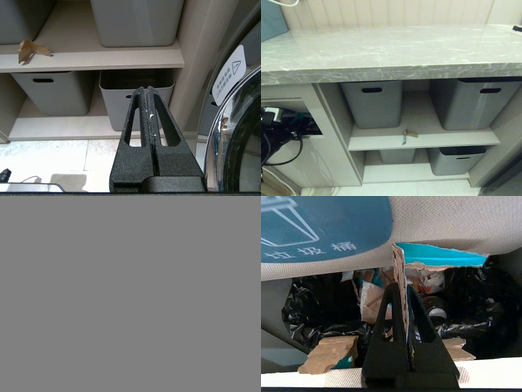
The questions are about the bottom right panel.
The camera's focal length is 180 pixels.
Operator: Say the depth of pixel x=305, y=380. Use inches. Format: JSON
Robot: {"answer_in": 4.8}
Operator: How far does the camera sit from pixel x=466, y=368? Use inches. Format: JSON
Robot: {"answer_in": 4.6}
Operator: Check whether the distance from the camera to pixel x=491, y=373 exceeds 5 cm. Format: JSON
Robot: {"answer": true}
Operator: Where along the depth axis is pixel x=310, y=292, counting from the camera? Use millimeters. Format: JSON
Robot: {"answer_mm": 280}
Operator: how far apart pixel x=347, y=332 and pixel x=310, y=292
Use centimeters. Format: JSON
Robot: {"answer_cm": 10.1}
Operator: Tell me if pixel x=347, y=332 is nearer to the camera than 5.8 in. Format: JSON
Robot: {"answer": false}
